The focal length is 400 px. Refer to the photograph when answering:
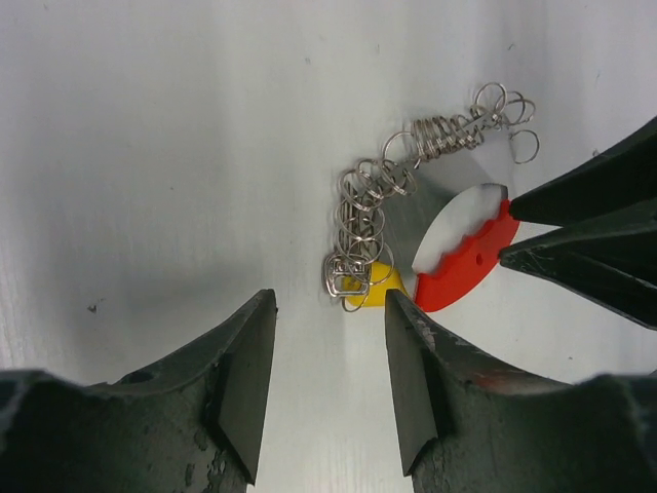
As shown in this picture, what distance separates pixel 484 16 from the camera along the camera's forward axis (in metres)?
0.24

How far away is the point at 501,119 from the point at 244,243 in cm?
19.4

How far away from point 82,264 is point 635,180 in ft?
0.80

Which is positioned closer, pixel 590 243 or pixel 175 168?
pixel 175 168

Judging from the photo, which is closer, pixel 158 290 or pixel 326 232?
pixel 158 290

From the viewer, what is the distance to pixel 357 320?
0.19 metres

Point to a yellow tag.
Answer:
(380, 282)

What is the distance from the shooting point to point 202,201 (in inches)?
5.77

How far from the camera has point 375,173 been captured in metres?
0.20

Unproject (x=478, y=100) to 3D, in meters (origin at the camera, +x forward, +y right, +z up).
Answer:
(0.243, 0.088, 0.089)

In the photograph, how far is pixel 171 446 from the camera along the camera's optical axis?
2.15 inches

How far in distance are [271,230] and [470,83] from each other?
159mm

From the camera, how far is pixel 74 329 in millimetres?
124

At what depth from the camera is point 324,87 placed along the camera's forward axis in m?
0.18

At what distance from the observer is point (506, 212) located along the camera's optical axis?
0.26m

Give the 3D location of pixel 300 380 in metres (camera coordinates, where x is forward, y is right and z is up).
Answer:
(0.174, -0.015, -0.059)

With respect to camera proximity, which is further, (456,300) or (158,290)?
(456,300)

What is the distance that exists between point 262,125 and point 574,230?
150 mm
